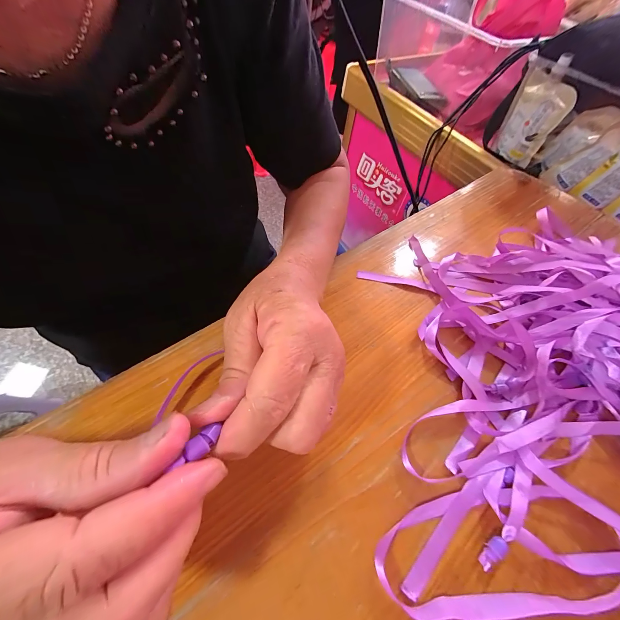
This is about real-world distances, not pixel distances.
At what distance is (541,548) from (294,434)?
0.562ft

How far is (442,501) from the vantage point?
0.17 metres

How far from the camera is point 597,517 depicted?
0.17 meters

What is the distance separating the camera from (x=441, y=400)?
0.21m

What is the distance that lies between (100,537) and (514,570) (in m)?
0.22

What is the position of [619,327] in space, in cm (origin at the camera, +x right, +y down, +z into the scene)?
(24.3, 1.4, 21.3)

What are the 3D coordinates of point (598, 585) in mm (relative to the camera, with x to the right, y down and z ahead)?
(168, 161, 158)

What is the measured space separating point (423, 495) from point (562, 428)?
0.12 meters

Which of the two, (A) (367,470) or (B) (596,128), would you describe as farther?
(B) (596,128)

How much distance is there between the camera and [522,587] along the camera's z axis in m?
0.15

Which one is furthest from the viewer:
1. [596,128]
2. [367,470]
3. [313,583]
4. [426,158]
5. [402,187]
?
[402,187]

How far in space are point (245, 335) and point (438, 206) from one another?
330 millimetres

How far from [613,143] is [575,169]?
48mm

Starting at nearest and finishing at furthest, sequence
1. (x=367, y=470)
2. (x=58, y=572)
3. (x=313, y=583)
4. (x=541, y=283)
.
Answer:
(x=58, y=572) < (x=313, y=583) < (x=367, y=470) < (x=541, y=283)

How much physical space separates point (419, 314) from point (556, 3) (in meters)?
0.76

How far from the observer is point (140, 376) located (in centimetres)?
20.5

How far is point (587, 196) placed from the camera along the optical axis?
431 millimetres

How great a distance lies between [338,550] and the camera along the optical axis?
0.15 m

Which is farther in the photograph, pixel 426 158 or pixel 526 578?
pixel 426 158

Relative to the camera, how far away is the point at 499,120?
0.48 meters

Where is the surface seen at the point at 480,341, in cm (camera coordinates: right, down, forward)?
(14.8, 2.8, 23.5)

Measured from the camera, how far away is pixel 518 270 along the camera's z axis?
0.27 metres

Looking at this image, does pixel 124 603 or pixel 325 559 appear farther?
pixel 325 559
